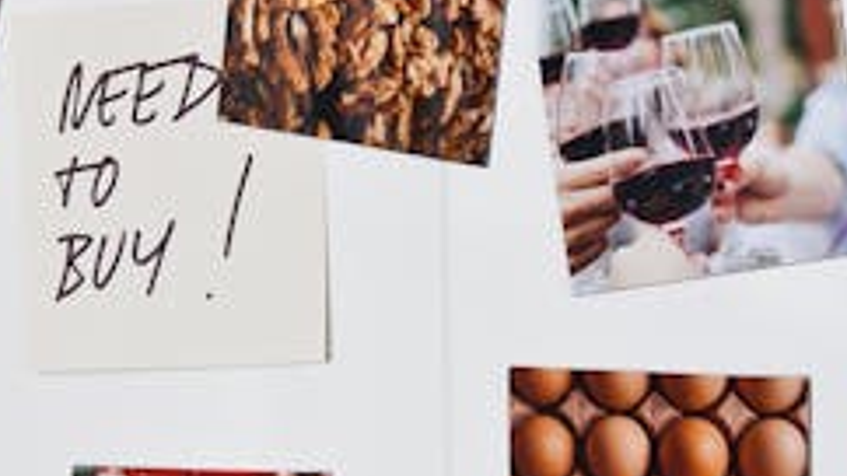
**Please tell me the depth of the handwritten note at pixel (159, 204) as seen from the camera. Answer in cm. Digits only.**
97.1

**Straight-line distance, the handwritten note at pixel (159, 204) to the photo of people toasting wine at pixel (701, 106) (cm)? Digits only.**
13.0

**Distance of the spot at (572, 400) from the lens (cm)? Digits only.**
93.1

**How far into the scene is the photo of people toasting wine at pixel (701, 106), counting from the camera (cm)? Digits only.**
91.4

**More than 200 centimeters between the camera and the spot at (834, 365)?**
Nope.

